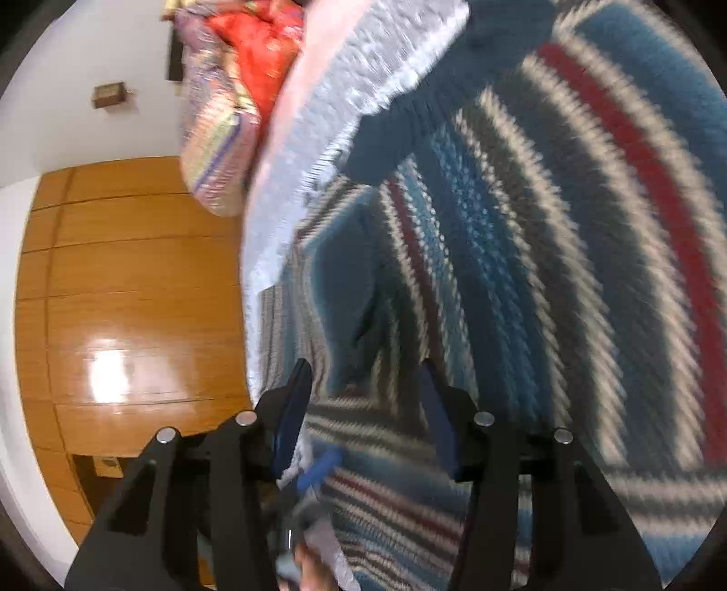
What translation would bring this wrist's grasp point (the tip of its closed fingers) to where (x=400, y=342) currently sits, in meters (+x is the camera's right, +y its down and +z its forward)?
(0.019, -0.012, 0.025)

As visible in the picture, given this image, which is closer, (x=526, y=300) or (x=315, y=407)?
(x=526, y=300)

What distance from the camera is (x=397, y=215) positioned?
0.484ft

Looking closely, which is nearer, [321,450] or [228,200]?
[321,450]

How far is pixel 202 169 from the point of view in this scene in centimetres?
55.6

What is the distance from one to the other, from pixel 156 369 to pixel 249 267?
4.758ft

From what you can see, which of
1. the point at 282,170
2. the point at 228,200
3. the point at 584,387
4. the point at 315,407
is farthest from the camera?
the point at 228,200

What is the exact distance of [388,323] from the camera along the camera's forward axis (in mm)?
163

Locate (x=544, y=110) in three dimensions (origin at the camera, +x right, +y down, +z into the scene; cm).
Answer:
(6.3, -6.5, 6.5)

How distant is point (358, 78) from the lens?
8.08 inches

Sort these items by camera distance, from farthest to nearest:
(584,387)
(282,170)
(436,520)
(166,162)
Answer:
(166,162)
(282,170)
(436,520)
(584,387)

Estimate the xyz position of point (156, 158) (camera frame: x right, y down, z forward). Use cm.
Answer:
(-174.1, -116.5, 162.9)

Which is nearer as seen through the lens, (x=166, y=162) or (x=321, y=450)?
(x=321, y=450)

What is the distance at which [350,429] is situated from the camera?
0.724 feet

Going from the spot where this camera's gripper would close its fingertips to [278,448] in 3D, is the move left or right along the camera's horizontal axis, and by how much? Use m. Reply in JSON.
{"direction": "left", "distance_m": 0.026}

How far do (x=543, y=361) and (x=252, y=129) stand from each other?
612mm

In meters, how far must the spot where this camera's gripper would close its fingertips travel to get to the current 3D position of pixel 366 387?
0.07

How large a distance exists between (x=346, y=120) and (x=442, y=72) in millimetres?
135

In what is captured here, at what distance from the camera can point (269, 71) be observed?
15.97 inches

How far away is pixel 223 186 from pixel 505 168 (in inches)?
28.89

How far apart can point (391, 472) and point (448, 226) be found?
16.8cm

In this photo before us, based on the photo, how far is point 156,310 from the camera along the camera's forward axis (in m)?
1.53

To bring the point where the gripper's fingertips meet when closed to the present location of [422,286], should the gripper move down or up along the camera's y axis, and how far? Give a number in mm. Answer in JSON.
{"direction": "up", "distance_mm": 42}

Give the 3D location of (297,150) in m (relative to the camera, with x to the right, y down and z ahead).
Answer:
(-0.093, -0.204, 0.341)

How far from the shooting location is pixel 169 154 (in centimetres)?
169.5

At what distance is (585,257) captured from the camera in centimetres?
6.4

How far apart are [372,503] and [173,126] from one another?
2.38 meters
